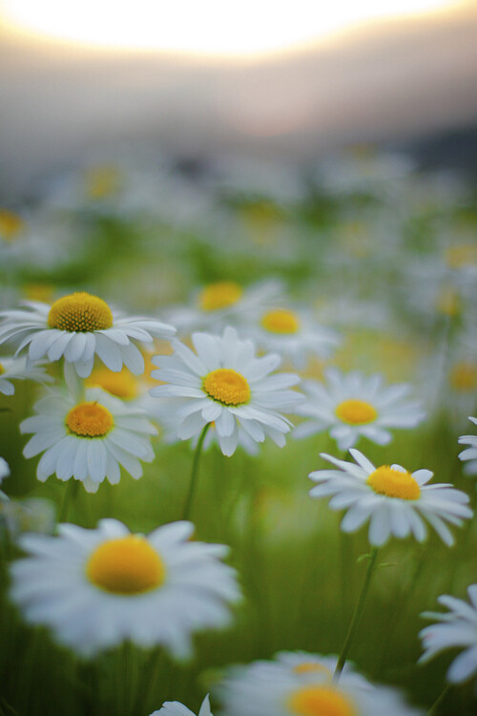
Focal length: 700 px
estimated depth of the green stem @ 356,614 - 0.19 m
depth reading for the daisy flower @ 123,586 - 0.16 m
range to the yellow pollen disc @ 126,566 - 0.16 m
